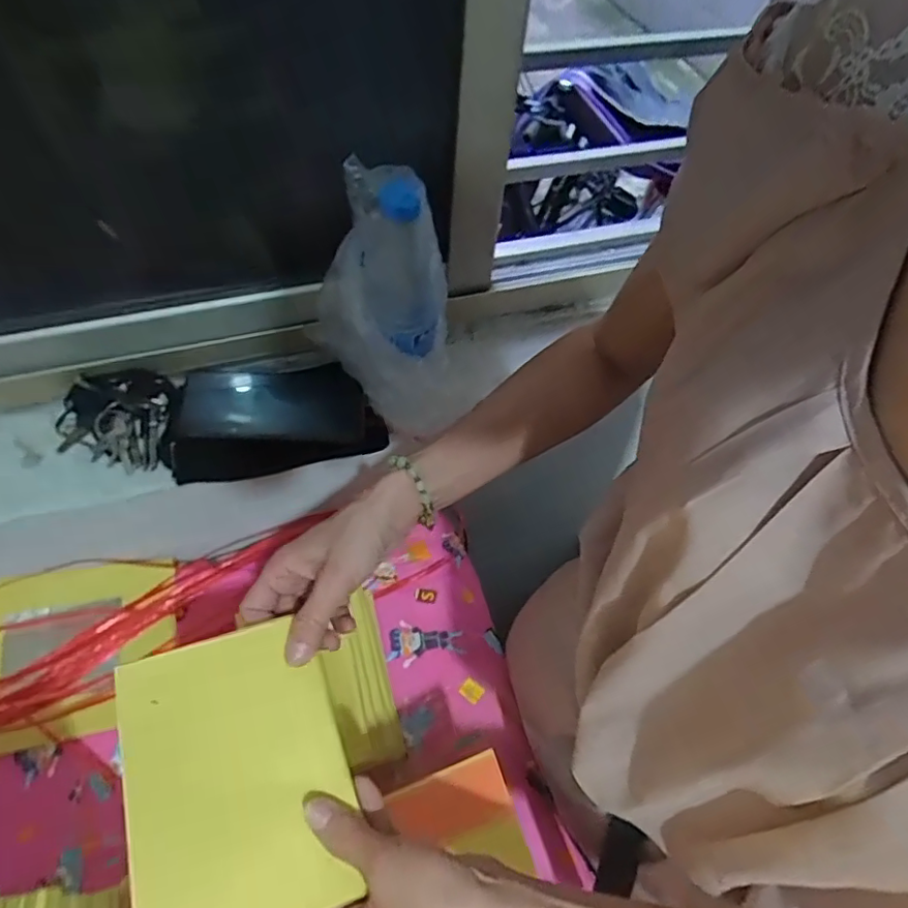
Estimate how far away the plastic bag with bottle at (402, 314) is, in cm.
52.9
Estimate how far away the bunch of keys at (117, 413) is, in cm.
55.6
